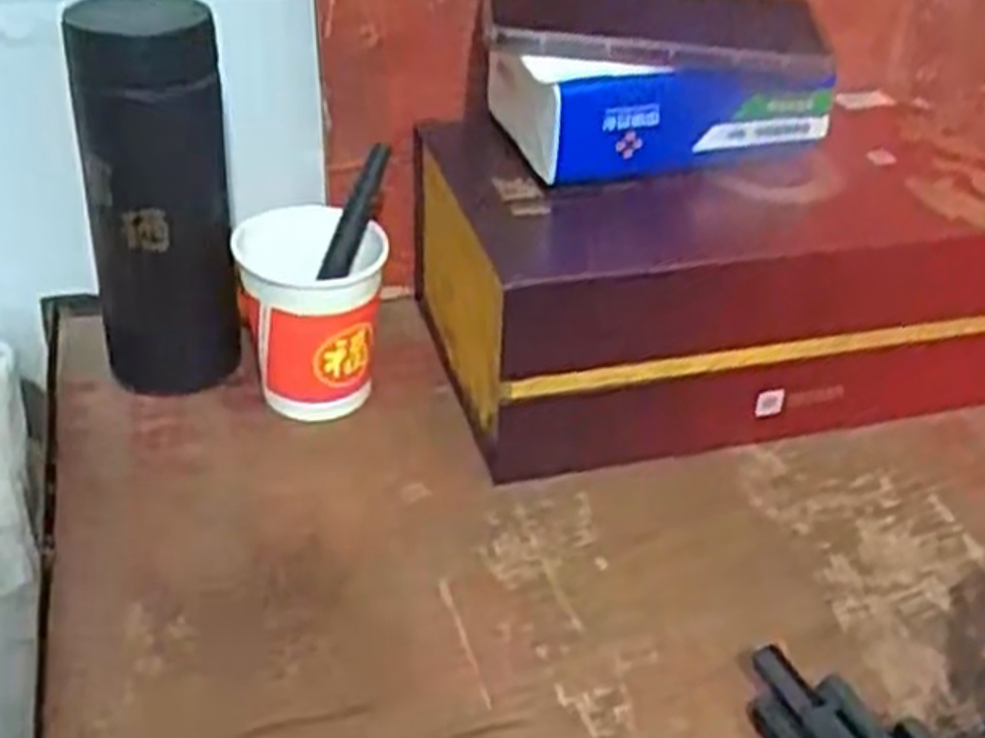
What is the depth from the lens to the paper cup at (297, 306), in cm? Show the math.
Edges: (309, 204), (309, 422)
Actual size across the view ≈ 10.6 cm
Apparent size = 422 − 204 = 218 px
Focal length ≈ 1170 px
Depth = focal length × actual size ÷ apparent size = 1170 × 10.6 ÷ 218 = 56.9 cm
